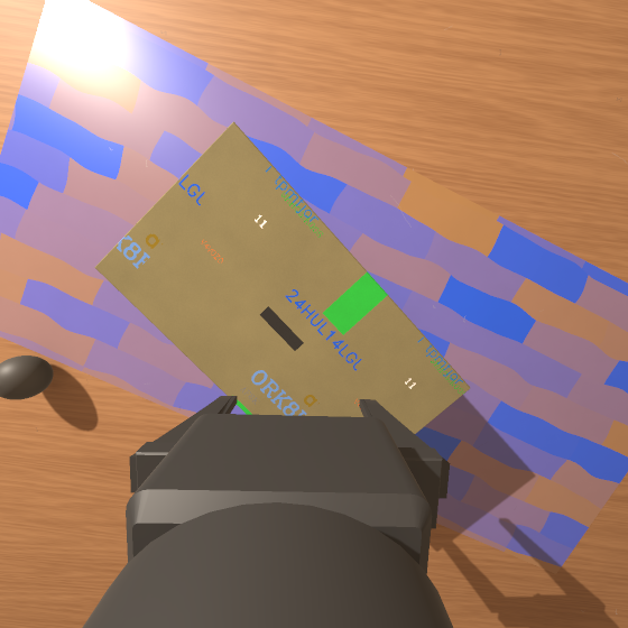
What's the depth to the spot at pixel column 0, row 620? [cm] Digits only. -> 30.5
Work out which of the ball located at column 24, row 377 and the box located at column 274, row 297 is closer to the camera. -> box
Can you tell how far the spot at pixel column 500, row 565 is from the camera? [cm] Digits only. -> 29.9
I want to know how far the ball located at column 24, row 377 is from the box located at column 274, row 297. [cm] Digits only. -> 24.6
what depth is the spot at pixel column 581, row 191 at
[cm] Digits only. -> 24.4
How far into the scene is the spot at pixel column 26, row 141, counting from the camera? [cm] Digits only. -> 23.5
